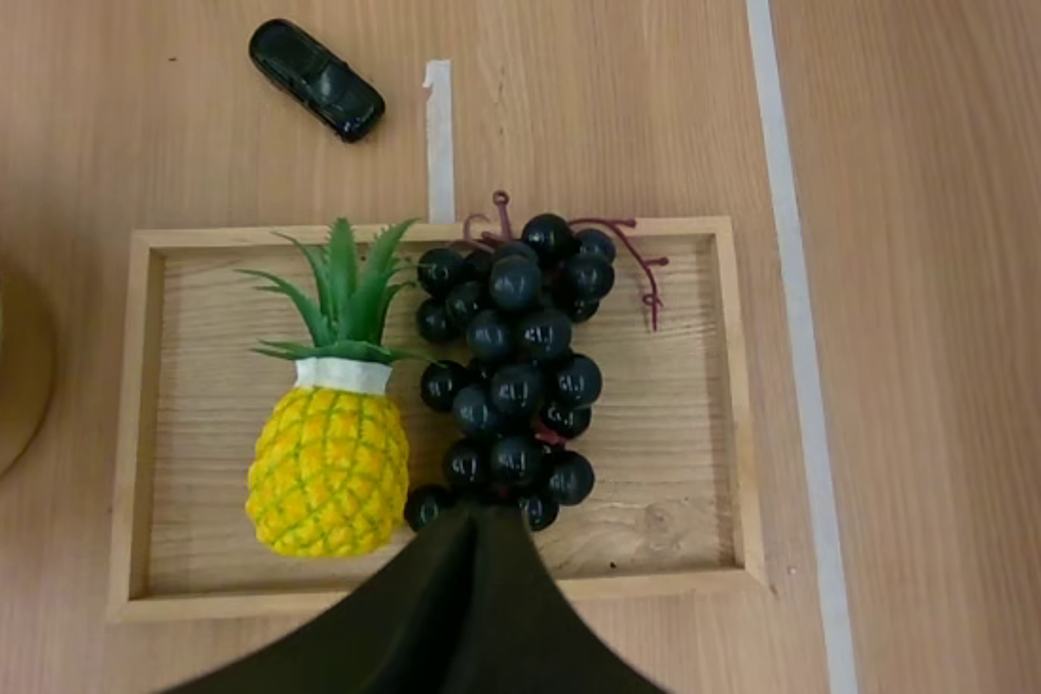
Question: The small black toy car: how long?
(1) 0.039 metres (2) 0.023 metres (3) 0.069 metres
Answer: (3) 0.069 metres

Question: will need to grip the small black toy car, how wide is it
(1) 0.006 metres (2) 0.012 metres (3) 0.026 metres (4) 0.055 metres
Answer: (3) 0.026 metres

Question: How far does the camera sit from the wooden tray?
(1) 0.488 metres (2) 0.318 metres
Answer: (2) 0.318 metres

